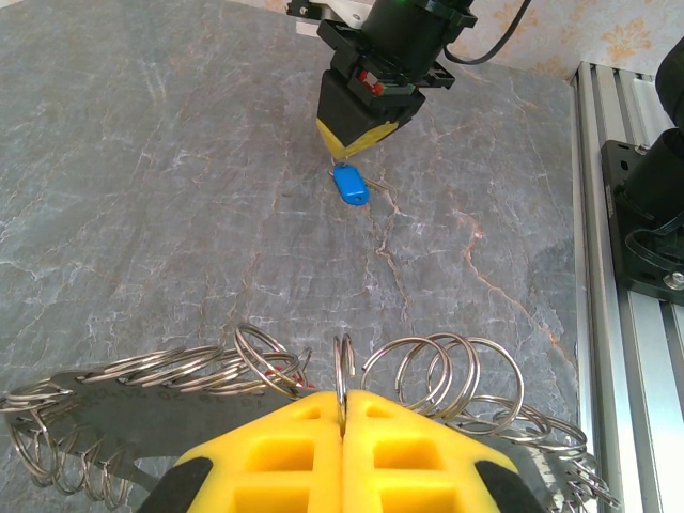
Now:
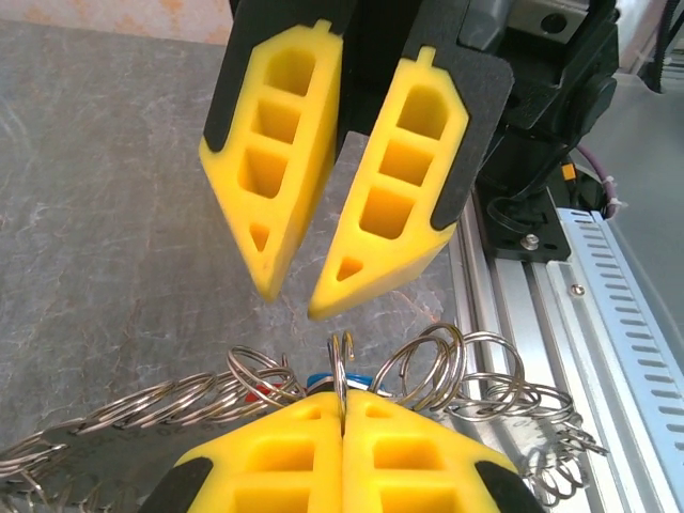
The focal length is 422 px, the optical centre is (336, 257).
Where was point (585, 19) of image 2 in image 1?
moved
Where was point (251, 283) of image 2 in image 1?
[366, 262]
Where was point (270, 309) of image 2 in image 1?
[383, 290]
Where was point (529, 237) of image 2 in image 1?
[675, 276]
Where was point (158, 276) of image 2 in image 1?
[279, 236]
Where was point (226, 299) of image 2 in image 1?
[340, 272]
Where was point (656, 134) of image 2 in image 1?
out of view
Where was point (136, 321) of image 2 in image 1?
[254, 273]
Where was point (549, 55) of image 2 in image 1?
moved
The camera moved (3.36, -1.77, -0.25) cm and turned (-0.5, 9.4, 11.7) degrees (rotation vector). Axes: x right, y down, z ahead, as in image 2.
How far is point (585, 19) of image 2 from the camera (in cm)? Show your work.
Match in image 1: it moved, so can't triangulate
Depth by eye ≈ 10.5 cm
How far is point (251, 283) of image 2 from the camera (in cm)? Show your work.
Match in image 1: (366, 262)
Lens distortion: small
Corrected for the turn = (366, 262) rotated by (0.5, -9.4, -11.7) degrees = (297, 259)
Parallax in x = 297 - 251 = 46 px
Pixels from centre = 297 - 336 = -39 px
Depth = (focal length × move right - pixels from centre × move ahead) / parallax = (422 × 3.36 - (-39) × (-0.25)) / 46 = (1417.92 - 9.75) / 46 = 1408.17 / 46 = 30.6 cm
